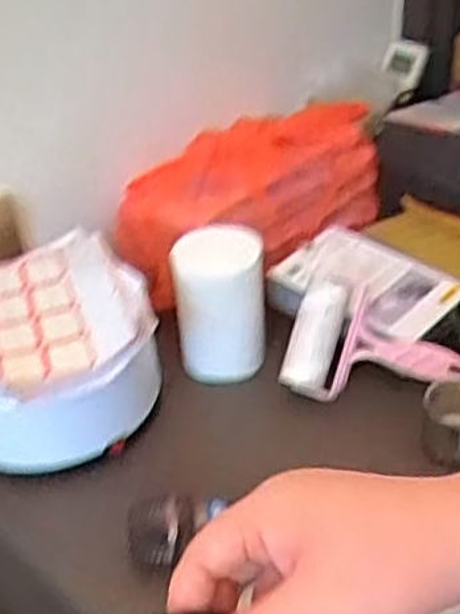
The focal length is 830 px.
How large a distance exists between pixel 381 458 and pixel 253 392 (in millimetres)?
160

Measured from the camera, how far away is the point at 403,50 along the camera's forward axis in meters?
1.140

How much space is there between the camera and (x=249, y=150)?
89.4 centimetres

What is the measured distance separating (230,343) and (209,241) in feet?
0.314

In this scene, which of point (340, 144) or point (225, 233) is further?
point (340, 144)

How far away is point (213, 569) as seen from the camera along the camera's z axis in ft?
0.990

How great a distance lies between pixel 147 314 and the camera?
0.689 m

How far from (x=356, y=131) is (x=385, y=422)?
0.319m

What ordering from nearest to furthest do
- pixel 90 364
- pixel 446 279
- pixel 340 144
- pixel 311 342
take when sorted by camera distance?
pixel 90 364 < pixel 311 342 < pixel 446 279 < pixel 340 144

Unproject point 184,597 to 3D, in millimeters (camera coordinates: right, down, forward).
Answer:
(-17, 108, 300)

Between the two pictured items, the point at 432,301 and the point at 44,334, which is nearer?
the point at 44,334

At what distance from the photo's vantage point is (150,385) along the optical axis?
2.524 feet

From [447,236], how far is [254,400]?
0.271 m

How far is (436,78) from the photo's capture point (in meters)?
1.185

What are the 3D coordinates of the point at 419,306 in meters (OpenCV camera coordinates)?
(0.180, 0.000, 0.795)

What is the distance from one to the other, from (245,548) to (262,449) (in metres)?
0.585

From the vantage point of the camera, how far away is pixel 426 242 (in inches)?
36.02

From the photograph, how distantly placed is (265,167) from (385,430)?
303 mm

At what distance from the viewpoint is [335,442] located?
88.4 cm

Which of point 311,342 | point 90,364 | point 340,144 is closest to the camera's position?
point 90,364

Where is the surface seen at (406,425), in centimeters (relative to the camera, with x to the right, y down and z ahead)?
(18.5, 12.4, 86.2)

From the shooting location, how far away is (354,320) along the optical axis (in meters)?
0.770
